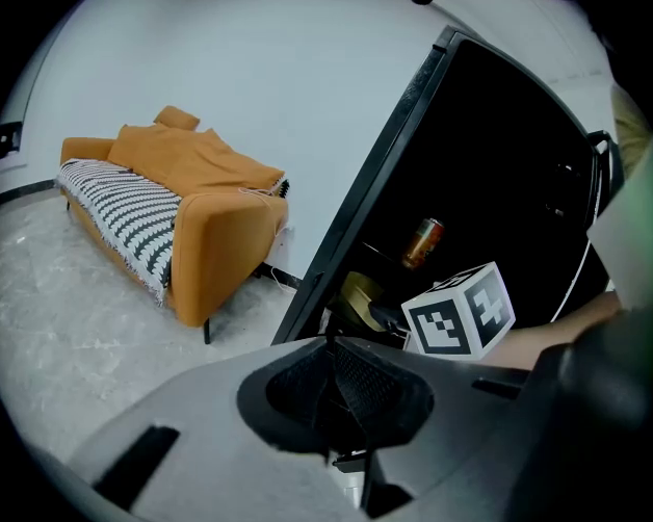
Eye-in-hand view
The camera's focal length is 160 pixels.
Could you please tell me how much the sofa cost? I can't tell from the photo
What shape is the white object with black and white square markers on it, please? A cube
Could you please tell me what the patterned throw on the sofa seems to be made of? Woven fabric
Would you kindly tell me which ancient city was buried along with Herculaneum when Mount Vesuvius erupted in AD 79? The ancient Roman city of Pompeii was buried in that eruption.
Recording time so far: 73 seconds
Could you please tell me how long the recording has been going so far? 73 seconds
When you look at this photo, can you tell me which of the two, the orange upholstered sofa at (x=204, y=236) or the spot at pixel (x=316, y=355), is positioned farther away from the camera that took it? the orange upholstered sofa at (x=204, y=236)
